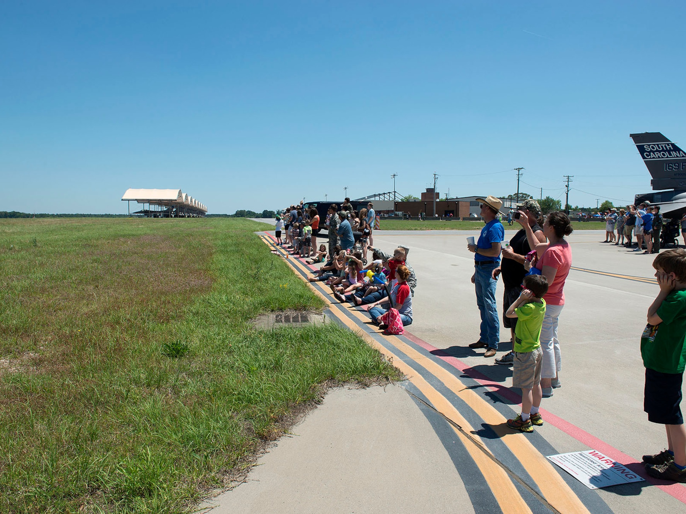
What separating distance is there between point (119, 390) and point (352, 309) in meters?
4.52

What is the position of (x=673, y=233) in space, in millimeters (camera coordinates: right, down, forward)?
(14378, -1021, 19513)

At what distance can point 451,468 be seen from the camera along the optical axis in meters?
2.98

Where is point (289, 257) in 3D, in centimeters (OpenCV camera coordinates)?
(-205, 0, 1696)

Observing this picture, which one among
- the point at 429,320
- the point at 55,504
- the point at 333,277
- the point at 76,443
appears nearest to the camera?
the point at 55,504

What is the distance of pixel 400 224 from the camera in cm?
4806

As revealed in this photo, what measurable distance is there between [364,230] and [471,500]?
1158cm

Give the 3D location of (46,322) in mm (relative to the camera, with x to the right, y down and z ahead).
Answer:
(-4534, 1010, 6703)

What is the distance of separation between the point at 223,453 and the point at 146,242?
21561 mm

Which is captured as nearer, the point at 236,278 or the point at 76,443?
the point at 76,443

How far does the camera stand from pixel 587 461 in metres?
3.09

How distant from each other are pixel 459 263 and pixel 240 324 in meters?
9.28

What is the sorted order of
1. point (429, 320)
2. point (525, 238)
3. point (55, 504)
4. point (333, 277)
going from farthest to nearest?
point (333, 277)
point (429, 320)
point (525, 238)
point (55, 504)

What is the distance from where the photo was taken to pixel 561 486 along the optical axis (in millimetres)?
2820

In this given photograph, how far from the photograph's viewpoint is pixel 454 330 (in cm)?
662

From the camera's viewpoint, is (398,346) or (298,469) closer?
(298,469)

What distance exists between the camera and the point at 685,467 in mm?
2890

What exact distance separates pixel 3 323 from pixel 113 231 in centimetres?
2903

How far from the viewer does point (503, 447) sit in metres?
3.27

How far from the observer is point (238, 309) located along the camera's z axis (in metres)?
7.39

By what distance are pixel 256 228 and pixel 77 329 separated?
32.6m

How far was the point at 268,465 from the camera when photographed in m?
2.98

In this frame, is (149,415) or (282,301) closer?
(149,415)
